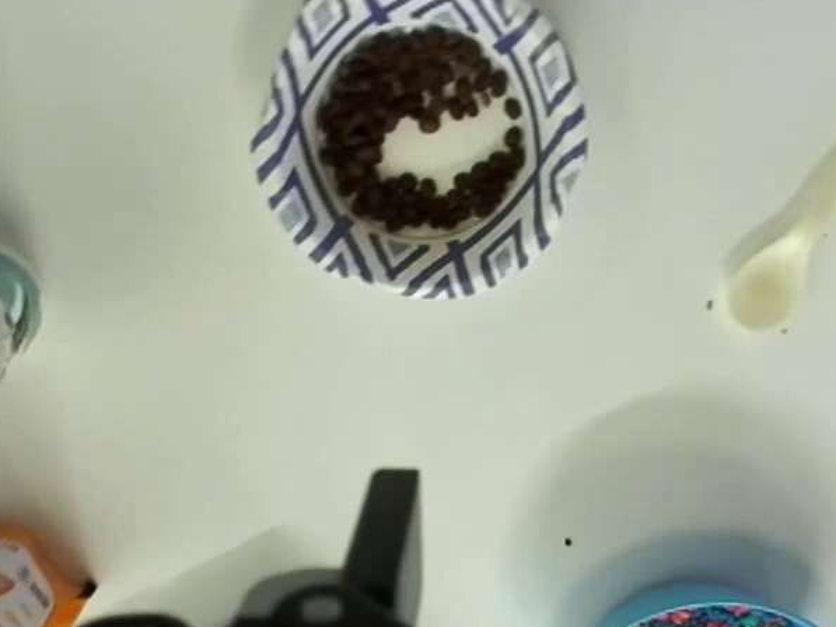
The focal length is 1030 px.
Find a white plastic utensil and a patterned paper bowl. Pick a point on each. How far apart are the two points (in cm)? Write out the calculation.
White plastic utensil: pixel (770, 277), depth ≈ 52.2 cm
Patterned paper bowl: pixel (441, 263), depth ≈ 49.3 cm
Gap across the image ≈ 16.6 cm
Depth gap = 52.2 − 49.3 = 2.9 cm
Total distance = √(gap across the image² + depth gap²) = √(16.6² + 2.9²) = 16.9 cm
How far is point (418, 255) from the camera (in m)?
0.497
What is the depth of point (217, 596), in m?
0.588
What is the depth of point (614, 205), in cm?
50.8
